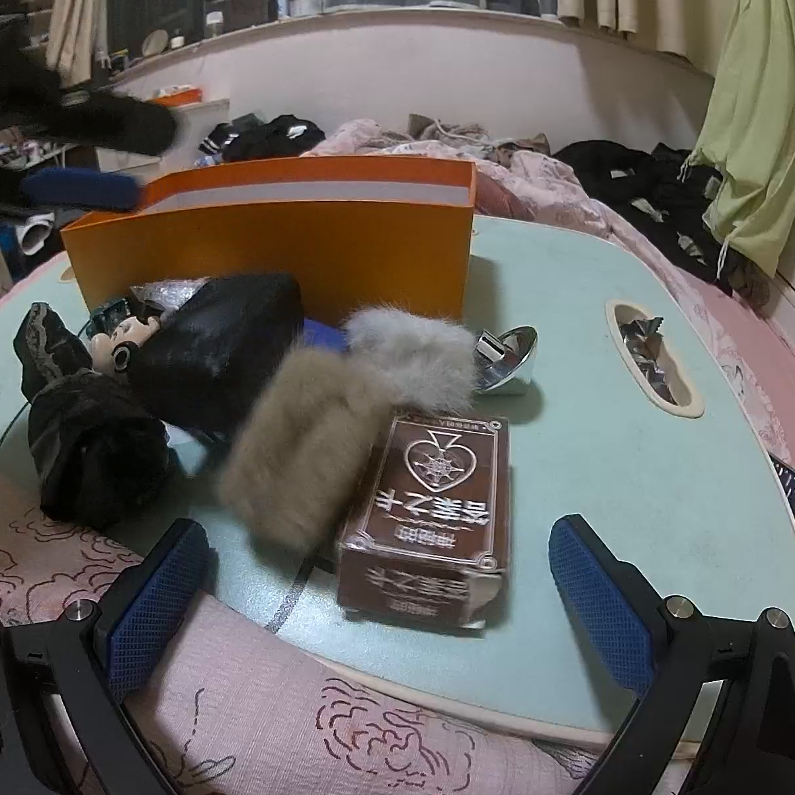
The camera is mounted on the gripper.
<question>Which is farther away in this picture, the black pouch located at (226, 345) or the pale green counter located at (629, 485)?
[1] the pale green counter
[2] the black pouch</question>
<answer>[1] the pale green counter</answer>
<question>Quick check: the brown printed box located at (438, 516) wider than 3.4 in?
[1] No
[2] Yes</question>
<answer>[1] No</answer>
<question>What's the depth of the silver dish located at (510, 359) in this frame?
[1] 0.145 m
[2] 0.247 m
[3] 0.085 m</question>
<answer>[1] 0.145 m</answer>
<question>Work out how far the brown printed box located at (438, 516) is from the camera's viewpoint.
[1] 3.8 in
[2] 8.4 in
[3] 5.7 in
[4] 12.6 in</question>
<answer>[1] 3.8 in</answer>
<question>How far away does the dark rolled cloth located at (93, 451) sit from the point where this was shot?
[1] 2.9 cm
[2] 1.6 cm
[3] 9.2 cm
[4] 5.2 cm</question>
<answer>[3] 9.2 cm</answer>
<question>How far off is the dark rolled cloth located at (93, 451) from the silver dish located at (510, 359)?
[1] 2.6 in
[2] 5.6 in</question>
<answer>[2] 5.6 in</answer>
